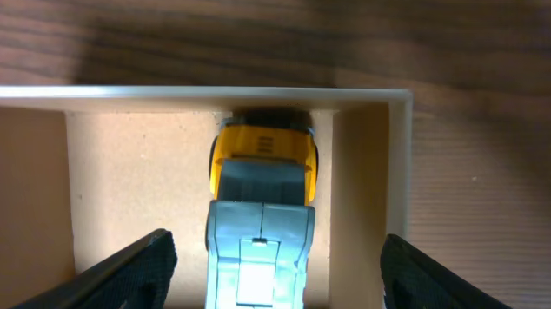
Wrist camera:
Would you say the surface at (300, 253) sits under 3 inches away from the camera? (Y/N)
N
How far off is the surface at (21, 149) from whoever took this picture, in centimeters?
14.5 centimeters or so.
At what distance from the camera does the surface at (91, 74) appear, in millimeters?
It's 186 millimeters away.
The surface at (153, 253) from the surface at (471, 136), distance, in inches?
That's roughly 8.4 inches.
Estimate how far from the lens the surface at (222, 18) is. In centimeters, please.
Its depth is about 18.6 centimeters.
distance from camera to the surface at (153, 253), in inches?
It's 3.3 inches away.
